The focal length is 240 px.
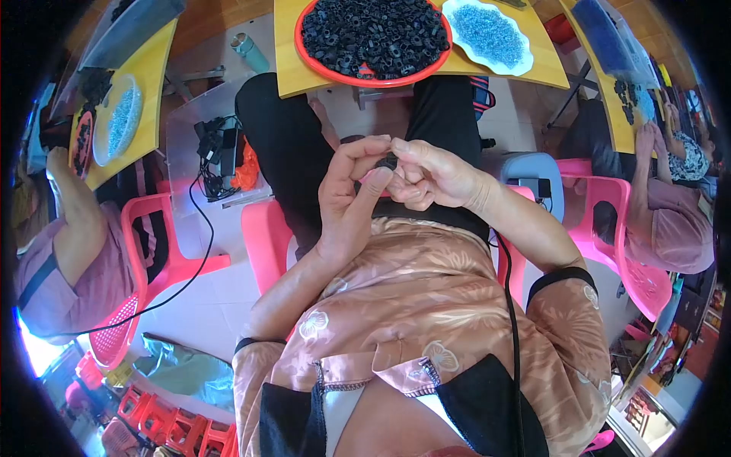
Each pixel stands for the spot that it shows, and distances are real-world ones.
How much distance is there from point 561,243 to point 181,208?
2.519 ft

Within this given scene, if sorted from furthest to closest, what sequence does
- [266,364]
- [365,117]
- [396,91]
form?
[365,117]
[396,91]
[266,364]

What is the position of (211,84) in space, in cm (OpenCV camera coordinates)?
(-65.3, -59.9, 64.8)

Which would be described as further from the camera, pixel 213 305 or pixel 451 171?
pixel 213 305

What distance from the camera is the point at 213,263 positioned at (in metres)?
0.777

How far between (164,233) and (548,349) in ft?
2.717

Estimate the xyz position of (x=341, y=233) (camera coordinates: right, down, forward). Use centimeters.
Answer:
(-3.0, 0.1, 22.7)

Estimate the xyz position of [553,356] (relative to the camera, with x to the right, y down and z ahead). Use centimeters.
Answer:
(16.4, 11.2, 14.3)

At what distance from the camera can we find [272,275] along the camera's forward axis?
1.139 feet

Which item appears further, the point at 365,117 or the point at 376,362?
the point at 365,117

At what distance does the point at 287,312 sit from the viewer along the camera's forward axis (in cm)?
27.3

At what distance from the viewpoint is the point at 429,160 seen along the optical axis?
19.6 centimetres

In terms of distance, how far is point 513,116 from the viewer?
784 millimetres

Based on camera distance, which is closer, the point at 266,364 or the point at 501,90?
the point at 266,364

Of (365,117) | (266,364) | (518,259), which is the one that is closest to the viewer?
(266,364)

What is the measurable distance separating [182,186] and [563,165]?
1.162 metres

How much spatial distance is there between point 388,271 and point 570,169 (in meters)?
0.783

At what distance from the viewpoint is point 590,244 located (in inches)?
23.26

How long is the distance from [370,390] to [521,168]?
0.627m

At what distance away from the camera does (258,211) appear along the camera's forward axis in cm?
32.3

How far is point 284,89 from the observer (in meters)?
0.289

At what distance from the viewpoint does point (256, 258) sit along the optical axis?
338 mm

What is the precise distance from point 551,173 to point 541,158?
5.5cm
